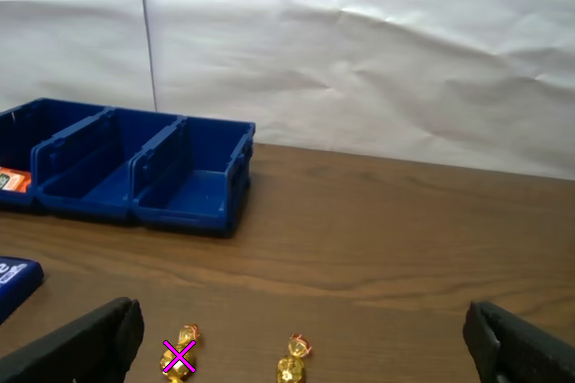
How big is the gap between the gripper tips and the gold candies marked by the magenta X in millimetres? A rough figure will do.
Around 194 mm
